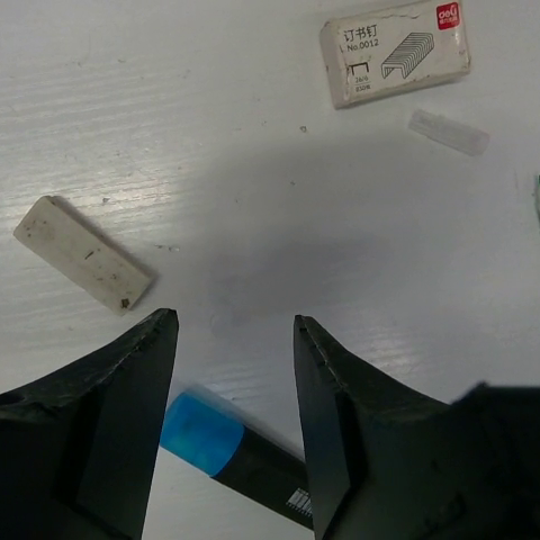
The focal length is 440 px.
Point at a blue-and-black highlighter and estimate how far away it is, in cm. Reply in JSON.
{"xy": [228, 451], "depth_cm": 18.9}
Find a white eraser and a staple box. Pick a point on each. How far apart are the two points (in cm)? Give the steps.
White eraser: pixel (83, 253), depth ≈ 17.5 cm
Staple box: pixel (396, 51), depth ≈ 16.9 cm
Offset across the image ≈ 14.5 cm
Depth offset = 17.5 - 16.9 = 0.6 cm
Straight-line distance = √(offset across the image² + depth offset²) = √(14.5² + 0.6²) = 14.5 cm
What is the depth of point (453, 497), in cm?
3.9
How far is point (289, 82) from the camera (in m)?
0.18
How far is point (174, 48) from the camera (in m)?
0.17
